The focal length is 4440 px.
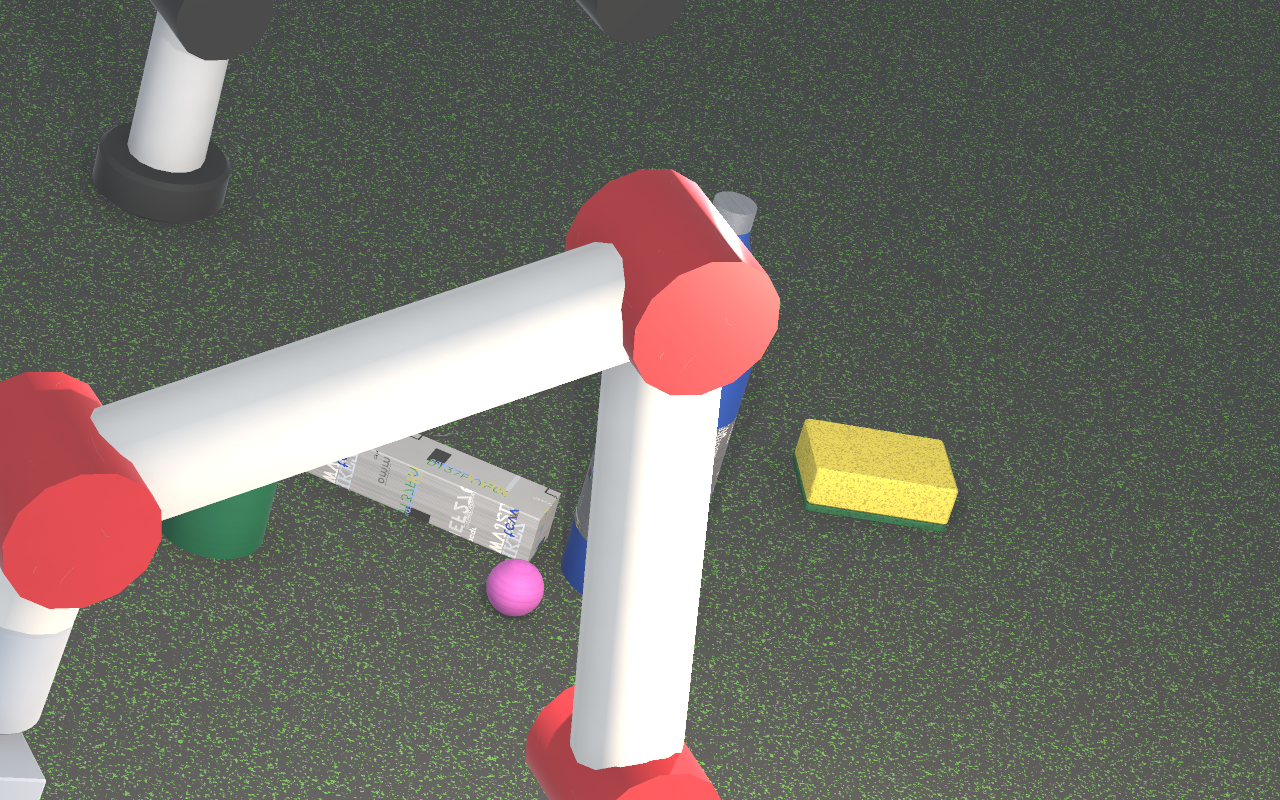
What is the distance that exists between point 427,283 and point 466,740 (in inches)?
23.18

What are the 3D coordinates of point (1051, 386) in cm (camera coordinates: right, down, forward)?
(32.8, -1.1, 354.1)

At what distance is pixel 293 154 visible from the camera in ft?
11.63

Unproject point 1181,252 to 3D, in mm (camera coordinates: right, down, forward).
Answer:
(463, -126, 3799)

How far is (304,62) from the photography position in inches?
144.95

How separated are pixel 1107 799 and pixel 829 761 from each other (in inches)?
7.95

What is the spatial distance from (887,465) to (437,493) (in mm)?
368

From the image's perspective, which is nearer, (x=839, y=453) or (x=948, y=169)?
(x=839, y=453)

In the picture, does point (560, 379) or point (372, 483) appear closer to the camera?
point (560, 379)

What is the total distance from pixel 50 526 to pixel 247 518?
739 mm

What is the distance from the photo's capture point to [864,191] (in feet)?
12.28

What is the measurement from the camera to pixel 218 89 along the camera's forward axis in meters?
3.38

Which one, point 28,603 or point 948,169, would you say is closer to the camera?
point 28,603

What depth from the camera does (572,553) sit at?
122.62 inches

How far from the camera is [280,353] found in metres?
2.35

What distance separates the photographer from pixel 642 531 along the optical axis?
2480mm

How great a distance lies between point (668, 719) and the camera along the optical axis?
2570 millimetres
